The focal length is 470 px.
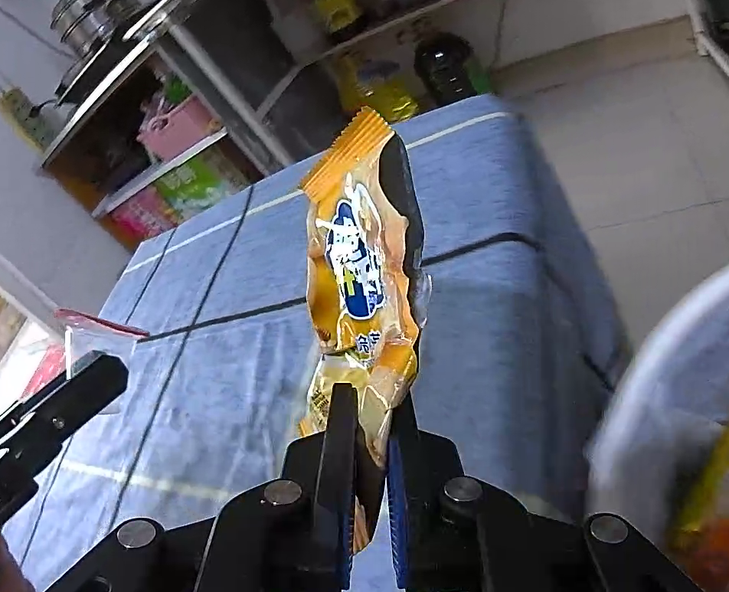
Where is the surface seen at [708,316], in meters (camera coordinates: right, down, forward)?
(0.174, 0.012, 0.192)

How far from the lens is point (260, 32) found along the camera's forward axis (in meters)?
1.026

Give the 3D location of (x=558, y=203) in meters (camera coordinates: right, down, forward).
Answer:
(0.160, -0.076, 0.361)

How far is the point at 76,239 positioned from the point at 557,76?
4.917 feet

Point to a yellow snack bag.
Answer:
(364, 273)

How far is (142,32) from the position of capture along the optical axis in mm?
778

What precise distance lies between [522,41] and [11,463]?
1.297 metres

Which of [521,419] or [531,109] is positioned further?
[531,109]

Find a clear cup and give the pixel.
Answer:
[85,335]

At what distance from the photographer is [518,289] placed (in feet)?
0.819

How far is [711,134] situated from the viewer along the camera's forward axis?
2.389 ft

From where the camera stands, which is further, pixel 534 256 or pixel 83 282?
pixel 83 282

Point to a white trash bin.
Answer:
[675,319]

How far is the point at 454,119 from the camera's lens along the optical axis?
402 millimetres

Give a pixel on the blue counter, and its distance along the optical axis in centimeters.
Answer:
(491, 304), 25.2 centimeters

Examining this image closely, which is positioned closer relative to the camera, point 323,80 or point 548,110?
point 548,110

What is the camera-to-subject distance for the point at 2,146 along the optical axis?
1.042 meters

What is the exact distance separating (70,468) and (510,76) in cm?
128.4

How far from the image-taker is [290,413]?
0.286 meters

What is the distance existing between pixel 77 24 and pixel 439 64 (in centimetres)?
93.8

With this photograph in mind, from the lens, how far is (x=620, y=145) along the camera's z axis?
2.836 ft
